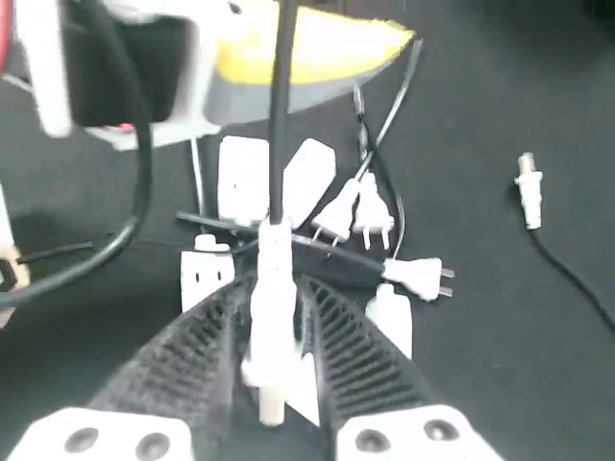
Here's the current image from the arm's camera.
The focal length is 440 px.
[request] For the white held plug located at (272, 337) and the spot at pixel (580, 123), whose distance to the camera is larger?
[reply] The spot at pixel (580, 123)
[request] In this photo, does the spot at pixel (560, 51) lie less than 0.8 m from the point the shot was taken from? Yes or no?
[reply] Yes
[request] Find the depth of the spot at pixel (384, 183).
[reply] 29.7 cm
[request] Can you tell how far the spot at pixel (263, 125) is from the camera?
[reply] 28.7 cm
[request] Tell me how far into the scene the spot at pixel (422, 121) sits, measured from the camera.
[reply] 31.5 cm
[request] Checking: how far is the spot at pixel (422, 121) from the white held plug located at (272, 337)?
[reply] 24.4 cm
